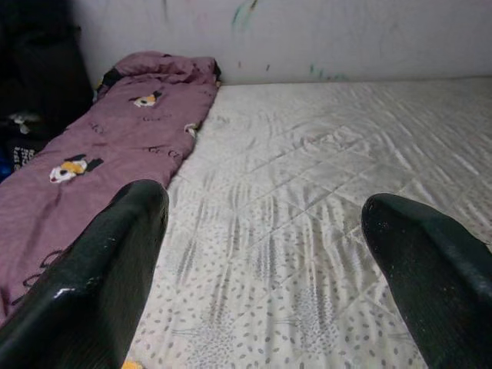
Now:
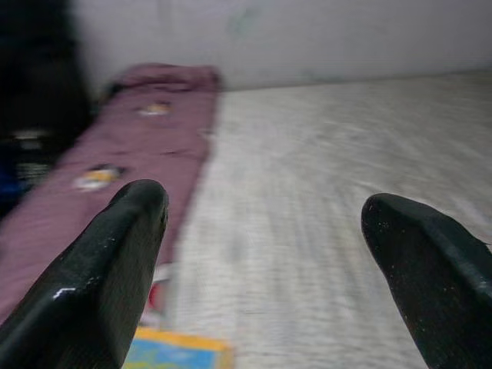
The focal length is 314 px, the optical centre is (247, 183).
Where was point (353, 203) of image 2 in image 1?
[329, 215]
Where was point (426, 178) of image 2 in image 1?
[415, 193]
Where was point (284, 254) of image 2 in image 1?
[241, 267]
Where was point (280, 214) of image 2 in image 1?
[248, 222]
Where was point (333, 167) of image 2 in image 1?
[316, 174]
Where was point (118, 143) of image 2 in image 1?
[101, 134]
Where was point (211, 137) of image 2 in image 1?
[196, 134]
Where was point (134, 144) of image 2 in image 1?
[117, 135]
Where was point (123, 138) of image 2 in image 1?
[108, 129]
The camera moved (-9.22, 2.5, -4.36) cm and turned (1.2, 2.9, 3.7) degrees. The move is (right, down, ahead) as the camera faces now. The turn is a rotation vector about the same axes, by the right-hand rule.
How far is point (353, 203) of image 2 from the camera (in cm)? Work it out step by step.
Match in image 1: (329, 215)
Lens distortion: small
With the camera's turn undone = (329, 215) rotated by (-1.2, -2.9, -3.7) degrees = (314, 216)
Shift in x = 314 - 353 = -39 px
Pixels from centre = 314 - 247 = 67 px
Depth = (focal length * move right - pixels from centre * move ahead) / shift = (314 * (-9.22) - 67 * (-4.36)) / (-39) = (-2895.08 - (-292.12)) / (-39) = -2602.96 / (-39) = 66.7 cm
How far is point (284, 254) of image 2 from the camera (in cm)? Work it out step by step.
Match in image 1: (241, 267)
Lens distortion: small
With the camera's turn undone = (241, 267) rotated by (-1.2, -2.9, -3.7) degrees = (231, 275)
Shift in x = 231 - 284 = -53 px
Pixels from centre = 231 - 247 = -16 px
Depth = (focal length * move right - pixels from centre * move ahead) / shift = (314 * (-9.22) - (-16) * (-4.36)) / (-53) = (-2895.08 - 69.76) / (-53) = -2964.84 / (-53) = 55.9 cm
